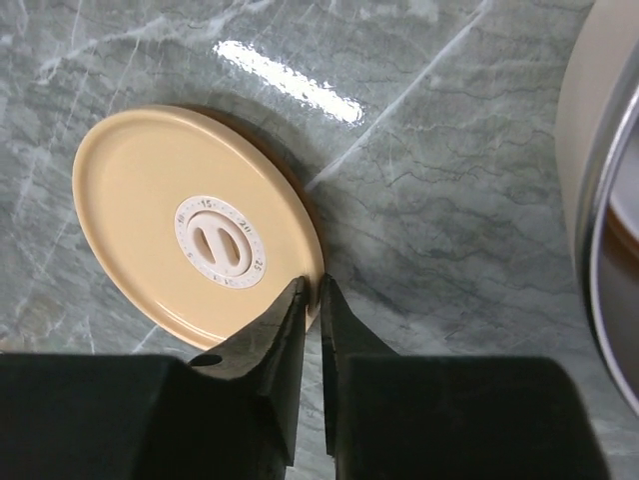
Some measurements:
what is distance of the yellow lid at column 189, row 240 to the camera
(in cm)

16.5 centimetres

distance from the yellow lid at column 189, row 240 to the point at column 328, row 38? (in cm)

9.8 centimetres

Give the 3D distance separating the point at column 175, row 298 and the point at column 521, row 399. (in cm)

17.9 centimetres

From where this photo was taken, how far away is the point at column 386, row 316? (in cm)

15.8 centimetres

